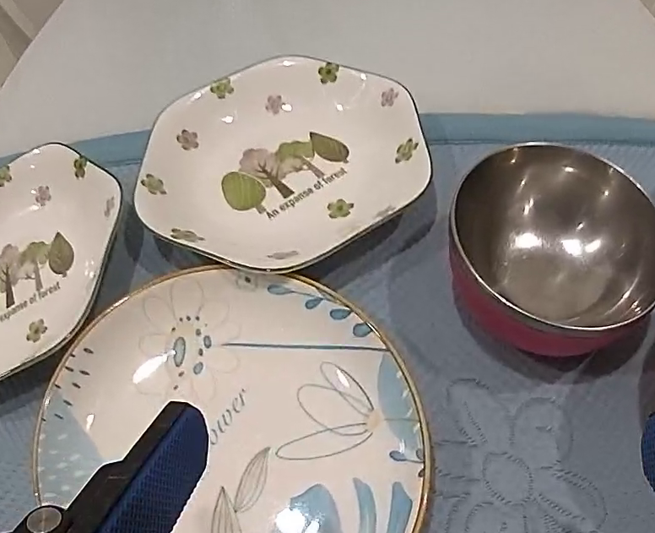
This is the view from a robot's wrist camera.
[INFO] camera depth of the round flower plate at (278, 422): 25 cm
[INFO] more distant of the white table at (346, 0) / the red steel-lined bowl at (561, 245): the white table
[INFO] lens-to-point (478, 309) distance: 24 cm
